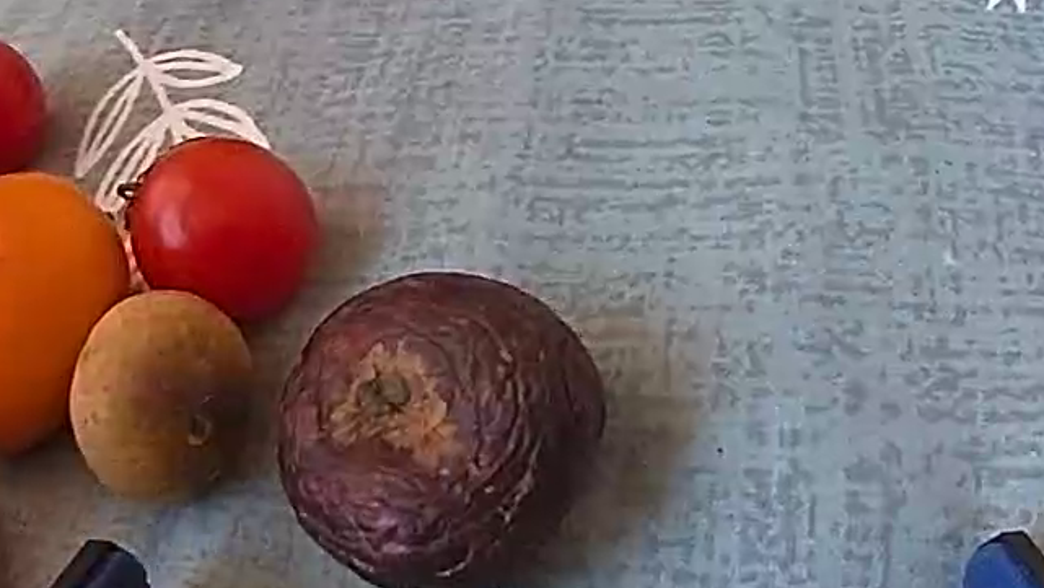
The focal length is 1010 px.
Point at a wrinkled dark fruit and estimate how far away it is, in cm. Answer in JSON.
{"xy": [440, 406], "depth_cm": 10.9}
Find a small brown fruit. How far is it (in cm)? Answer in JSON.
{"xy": [168, 368], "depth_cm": 11.9}
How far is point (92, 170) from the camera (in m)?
0.169
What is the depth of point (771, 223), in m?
0.142
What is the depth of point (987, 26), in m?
0.160
